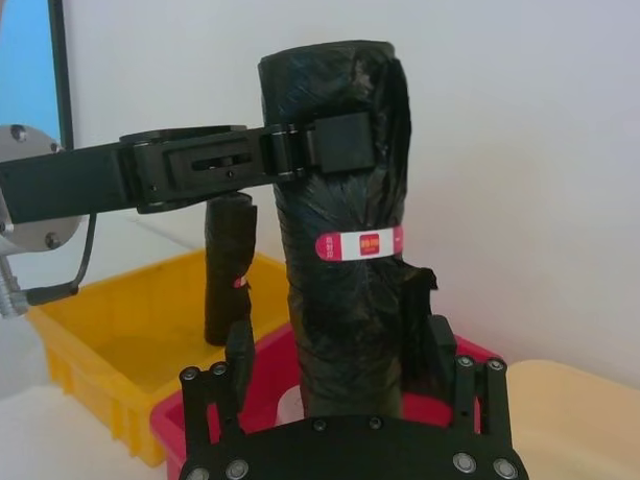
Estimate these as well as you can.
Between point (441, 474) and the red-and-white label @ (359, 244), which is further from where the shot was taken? The red-and-white label @ (359, 244).
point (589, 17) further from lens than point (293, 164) yes
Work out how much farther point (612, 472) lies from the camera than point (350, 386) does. Point (612, 472) sits 17.1 centimeters further back.
